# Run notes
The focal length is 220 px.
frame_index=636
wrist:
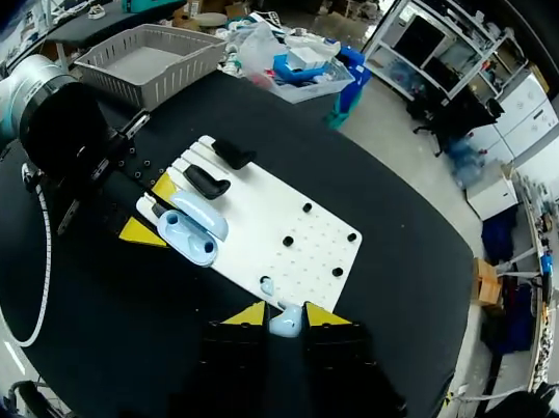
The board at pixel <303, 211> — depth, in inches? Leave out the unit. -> 12.4
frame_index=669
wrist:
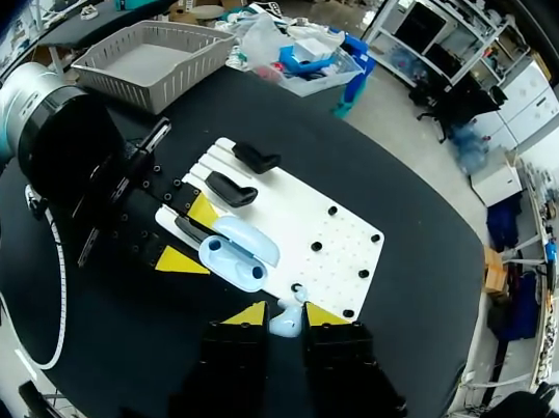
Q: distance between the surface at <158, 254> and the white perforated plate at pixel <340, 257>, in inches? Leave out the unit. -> 9.1
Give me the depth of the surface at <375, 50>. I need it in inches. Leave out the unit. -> 88.1
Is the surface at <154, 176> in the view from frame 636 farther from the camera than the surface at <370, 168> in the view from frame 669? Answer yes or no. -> No.
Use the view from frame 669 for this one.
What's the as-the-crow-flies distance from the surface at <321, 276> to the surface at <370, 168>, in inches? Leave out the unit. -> 8.9
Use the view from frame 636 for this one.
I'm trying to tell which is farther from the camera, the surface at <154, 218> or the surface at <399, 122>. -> surface at <399, 122>
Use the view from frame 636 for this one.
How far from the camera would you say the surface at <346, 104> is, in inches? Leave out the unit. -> 47.2
